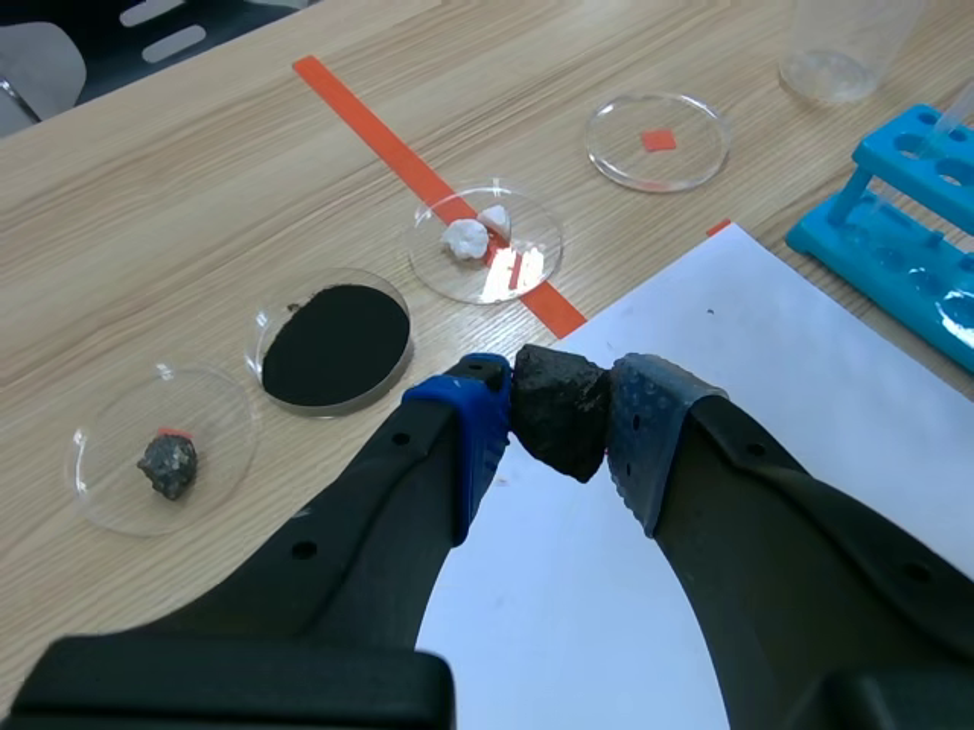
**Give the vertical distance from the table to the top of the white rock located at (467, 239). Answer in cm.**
1.5 centimeters

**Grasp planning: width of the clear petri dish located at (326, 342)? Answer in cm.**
9.0 centimeters

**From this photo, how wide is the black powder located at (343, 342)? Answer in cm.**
8.1 centimeters

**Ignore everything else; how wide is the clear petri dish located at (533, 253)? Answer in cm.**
9.0 centimeters

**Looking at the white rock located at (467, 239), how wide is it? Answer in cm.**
2.6 centimeters

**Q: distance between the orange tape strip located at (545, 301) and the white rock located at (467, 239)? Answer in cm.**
5.7 centimeters

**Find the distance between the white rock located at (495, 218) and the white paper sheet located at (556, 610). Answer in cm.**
21.6 centimeters

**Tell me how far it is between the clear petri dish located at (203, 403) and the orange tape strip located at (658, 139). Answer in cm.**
32.1 centimeters

